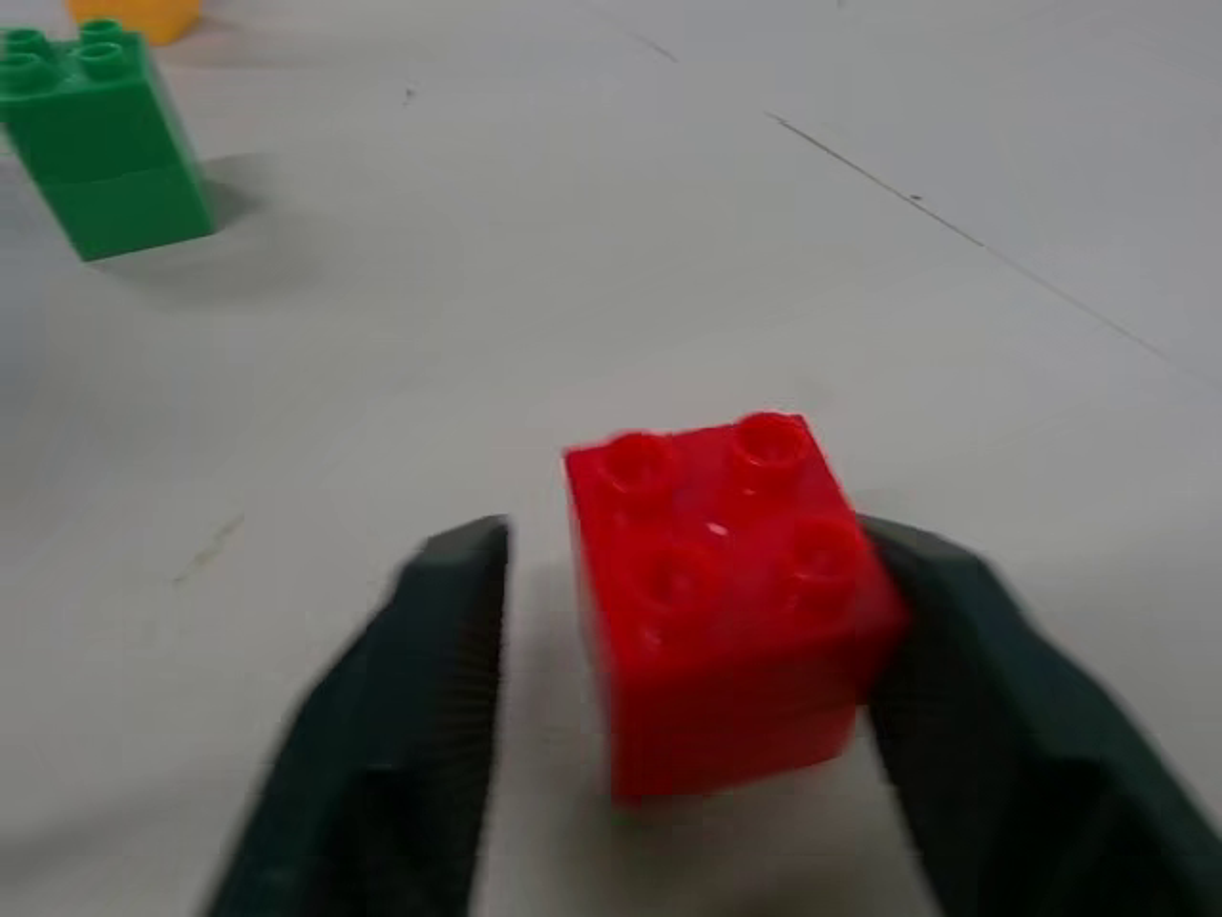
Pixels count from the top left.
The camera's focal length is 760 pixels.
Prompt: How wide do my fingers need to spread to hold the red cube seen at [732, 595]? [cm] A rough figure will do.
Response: 3 cm

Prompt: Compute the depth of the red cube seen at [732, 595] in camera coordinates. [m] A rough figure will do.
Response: 0.08 m

